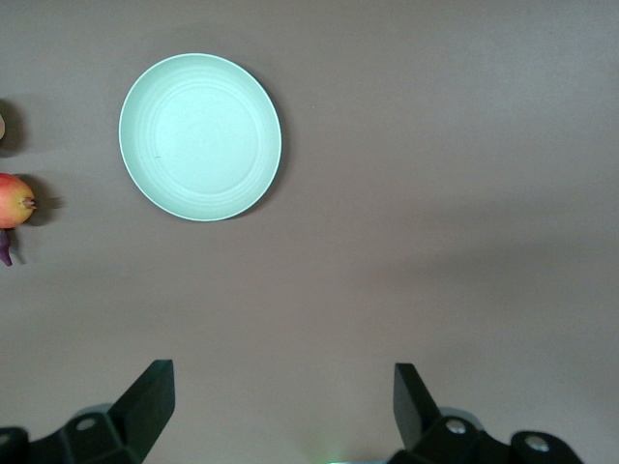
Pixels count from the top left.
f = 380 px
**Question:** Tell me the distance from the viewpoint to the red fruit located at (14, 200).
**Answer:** 20.2 inches

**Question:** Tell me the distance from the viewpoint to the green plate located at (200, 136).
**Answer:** 21.0 inches

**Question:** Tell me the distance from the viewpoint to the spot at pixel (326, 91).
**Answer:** 20.6 inches

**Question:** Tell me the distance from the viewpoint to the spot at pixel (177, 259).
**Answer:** 23.0 inches

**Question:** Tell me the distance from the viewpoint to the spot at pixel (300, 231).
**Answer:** 22.4 inches

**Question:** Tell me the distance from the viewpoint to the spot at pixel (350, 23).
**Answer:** 19.7 inches

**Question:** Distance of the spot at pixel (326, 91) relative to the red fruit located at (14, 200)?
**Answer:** 18.0 inches

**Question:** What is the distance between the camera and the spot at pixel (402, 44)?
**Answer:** 19.9 inches

